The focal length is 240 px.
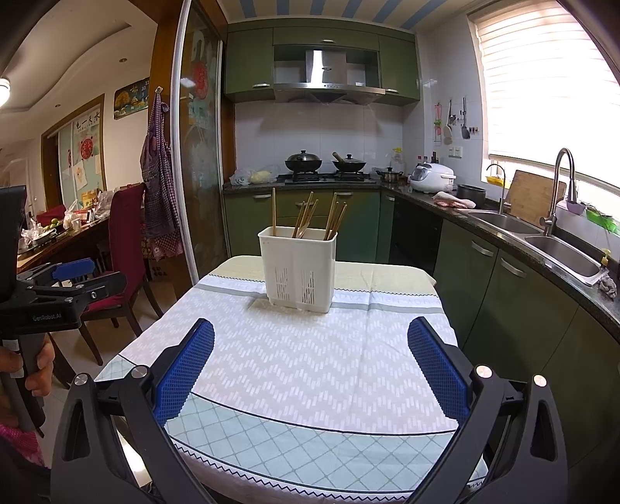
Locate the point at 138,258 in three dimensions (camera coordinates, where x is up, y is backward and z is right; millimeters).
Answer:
(-10, -1171, -1017)

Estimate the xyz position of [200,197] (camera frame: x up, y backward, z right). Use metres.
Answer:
(0.373, -1.380, -0.678)

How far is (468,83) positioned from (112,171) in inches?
143.74

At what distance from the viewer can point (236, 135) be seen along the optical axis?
2.063m

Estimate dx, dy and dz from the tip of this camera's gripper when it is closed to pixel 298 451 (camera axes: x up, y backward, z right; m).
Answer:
(-0.196, -0.084, -0.013)

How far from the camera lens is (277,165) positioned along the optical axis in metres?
2.140

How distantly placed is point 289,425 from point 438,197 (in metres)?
1.219

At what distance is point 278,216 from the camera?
1.882 meters

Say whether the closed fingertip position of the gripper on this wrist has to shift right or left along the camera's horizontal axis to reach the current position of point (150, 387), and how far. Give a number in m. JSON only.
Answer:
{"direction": "left", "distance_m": 0.056}

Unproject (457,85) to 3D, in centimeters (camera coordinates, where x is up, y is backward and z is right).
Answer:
(133.1, -122.1, 116.7)

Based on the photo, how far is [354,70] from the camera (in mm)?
1867

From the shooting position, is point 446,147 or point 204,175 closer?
point 204,175

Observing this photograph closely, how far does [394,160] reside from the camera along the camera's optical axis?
2227 mm

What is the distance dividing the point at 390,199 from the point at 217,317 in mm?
1537

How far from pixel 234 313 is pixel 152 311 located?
5.080 feet

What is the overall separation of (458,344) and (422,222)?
68.9cm

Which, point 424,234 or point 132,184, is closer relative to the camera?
point 424,234

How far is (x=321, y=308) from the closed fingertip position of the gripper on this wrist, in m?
0.347

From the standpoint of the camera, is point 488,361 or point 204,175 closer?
point 488,361

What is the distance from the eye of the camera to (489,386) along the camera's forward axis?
2.12 inches

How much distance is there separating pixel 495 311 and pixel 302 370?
0.788 meters

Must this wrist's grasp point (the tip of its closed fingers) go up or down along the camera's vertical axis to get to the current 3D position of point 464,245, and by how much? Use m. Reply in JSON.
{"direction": "up", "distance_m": 0.083}

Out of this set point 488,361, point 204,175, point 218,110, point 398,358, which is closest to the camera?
point 398,358

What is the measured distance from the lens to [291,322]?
44.7 centimetres

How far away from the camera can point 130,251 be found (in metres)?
1.043

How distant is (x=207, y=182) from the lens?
1499 mm

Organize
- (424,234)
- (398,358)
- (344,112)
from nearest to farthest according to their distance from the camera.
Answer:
(398,358), (424,234), (344,112)
